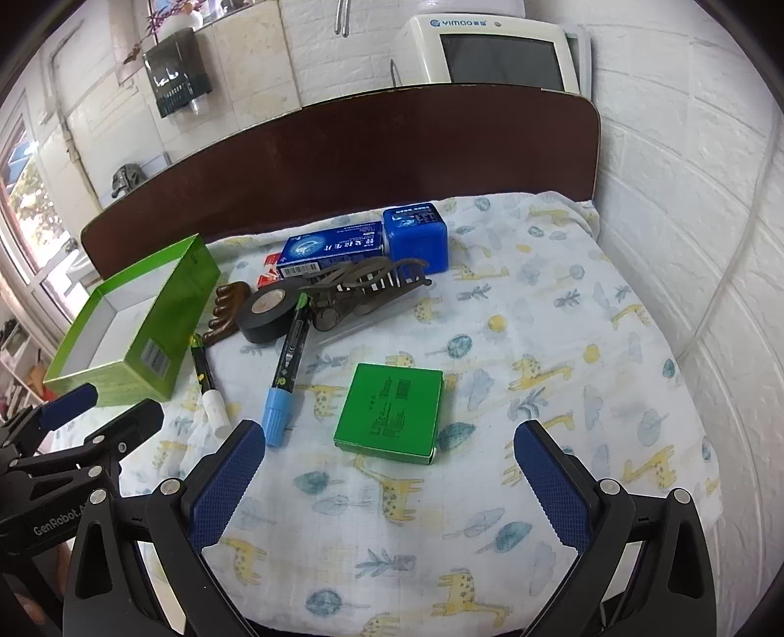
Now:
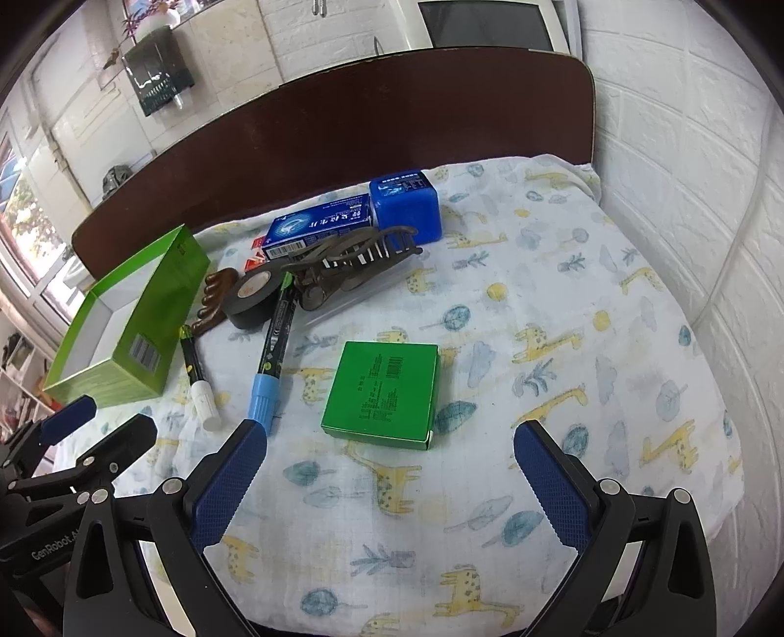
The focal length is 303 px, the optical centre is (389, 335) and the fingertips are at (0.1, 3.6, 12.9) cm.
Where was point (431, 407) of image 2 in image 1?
[435, 426]
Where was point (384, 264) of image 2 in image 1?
[395, 292]
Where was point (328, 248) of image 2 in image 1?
[343, 274]
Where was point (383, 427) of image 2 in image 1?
[391, 443]
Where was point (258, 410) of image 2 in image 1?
[271, 423]
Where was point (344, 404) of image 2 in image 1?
[356, 420]
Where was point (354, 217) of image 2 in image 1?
[367, 245]
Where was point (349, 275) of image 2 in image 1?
[361, 300]
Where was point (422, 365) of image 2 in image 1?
[428, 388]
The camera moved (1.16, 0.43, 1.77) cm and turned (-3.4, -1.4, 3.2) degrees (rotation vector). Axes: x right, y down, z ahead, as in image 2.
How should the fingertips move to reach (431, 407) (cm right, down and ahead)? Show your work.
Same point in image 1: (435, 426)
Lens distortion: too large to triangulate
Depth by eye: about 15.4 cm
Right of the camera: about 2.2 cm
Down from the camera: about 3.8 cm
Offset = (right, down, depth) - fingertips = (2.2, 3.8, 15.4) - (0.1, 3.6, 12.9) = (2.1, 0.2, 2.5) cm
Would closing now pinch that exact spot? no
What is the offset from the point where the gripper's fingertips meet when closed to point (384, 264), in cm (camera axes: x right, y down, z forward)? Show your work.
Same point in image 1: (395, 292)
Lens distortion: small
Corrected for the turn = (395, 292) rotated by (3.4, 1.4, -3.2) degrees = (400, 273)
Shift in x = 400 - 384 = 16 px
Pixels from centre = 400 - 389 = 11 px
Depth = (focal length * move right - pixels from centre * move ahead) / shift = (303 * 1.16 - 11 * 1.77) / 16 = (351.48 - 19.47) / 16 = 332.01 / 16 = 20.8 cm
Right of the camera = (x - centre x) * depth / focal length = (384 - 389) * 20.8 / 303 = -0.3 cm
Down from the camera = (y - centre y) * depth / focal length = (264 - 335) * 20.8 / 303 = -4.9 cm
Offset = (right, down, depth) - fingertips = (-0.3, -4.9, 20.8) - (0.1, 3.6, 12.9) = (-0.4, -8.5, 7.9) cm
Would closing now pinch that exact spot? no
